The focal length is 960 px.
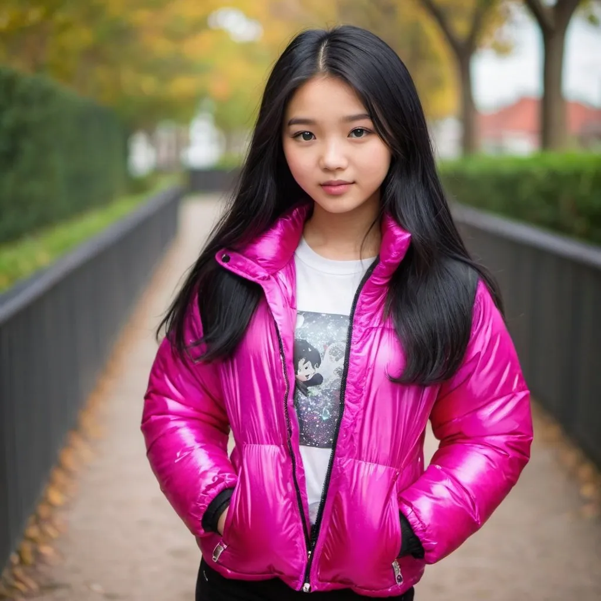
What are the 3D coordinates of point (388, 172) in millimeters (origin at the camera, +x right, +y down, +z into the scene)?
(197, -286, 2137)

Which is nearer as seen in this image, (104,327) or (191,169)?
(104,327)

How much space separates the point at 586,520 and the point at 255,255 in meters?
3.32

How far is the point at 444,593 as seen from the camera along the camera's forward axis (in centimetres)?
406

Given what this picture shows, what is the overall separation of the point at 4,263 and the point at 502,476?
18.6ft

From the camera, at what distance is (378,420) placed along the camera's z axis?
1974 mm

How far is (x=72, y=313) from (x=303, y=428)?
4334mm

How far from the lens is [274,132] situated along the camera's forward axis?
6.88 ft

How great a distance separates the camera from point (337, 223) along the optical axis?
2207 millimetres

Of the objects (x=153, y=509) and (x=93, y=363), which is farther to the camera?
(x=93, y=363)

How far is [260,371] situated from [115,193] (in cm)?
1939

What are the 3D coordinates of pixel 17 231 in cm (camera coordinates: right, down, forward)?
(-274, -67, 931)

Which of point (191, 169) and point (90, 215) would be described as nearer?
point (90, 215)

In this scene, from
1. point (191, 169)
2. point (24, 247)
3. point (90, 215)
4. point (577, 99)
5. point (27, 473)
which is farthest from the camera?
point (577, 99)

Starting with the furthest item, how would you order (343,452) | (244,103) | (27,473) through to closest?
1. (244,103)
2. (27,473)
3. (343,452)

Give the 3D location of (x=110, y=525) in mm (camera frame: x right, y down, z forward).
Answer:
(-949, 1121, 4781)

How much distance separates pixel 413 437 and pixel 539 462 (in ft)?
12.9

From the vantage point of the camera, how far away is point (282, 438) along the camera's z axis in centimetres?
200

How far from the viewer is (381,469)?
1964 millimetres

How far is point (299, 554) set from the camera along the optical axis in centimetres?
195

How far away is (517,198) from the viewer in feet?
33.1

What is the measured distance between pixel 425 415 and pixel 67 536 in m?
3.05

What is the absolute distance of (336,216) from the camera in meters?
2.20
